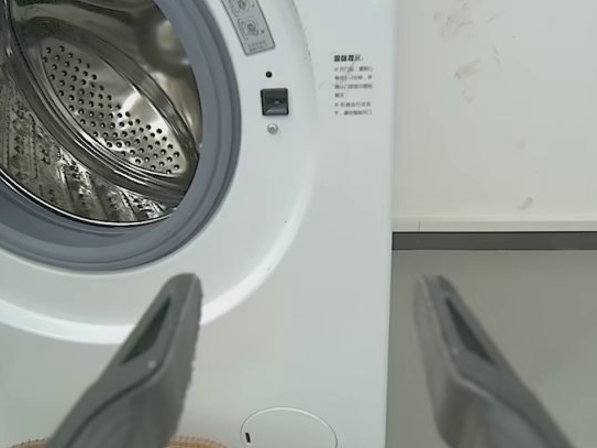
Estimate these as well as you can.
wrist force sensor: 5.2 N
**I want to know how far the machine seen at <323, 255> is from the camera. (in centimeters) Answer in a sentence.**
It's 50.2 cm away.

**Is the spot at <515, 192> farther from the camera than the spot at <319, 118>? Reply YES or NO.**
YES

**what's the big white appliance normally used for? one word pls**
Laundry

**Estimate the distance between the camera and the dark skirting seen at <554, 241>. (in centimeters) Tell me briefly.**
Approximately 111.3 cm.

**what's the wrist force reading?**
The wrist force sensor reads 5.2 N.

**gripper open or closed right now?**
open, jaws apart

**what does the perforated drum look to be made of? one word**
Metal

